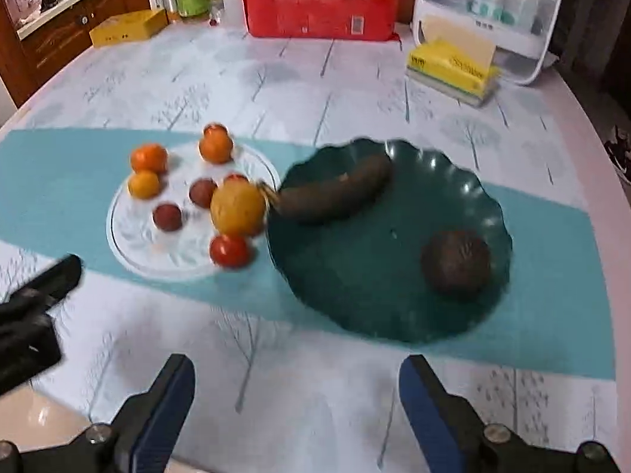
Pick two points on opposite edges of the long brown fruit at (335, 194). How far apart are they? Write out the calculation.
Real span ≈ 3.8 cm
Edge pixels: (330, 179), (344, 216)
Span in pixels = √((344 − 330)² + (216 − 179)²) = 40 px
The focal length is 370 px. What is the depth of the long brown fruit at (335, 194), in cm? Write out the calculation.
Depth = focal length × real span / span in pixels = 370 × 3.8 / 40 = 35.1 cm
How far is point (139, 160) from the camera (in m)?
0.387
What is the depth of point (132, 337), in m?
0.306
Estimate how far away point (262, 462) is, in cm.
24.9
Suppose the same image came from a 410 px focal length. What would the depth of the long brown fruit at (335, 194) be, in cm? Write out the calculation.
Depth = focal length × real span / span in pixels = 410 × 3.8 / 40 = 39.0 cm
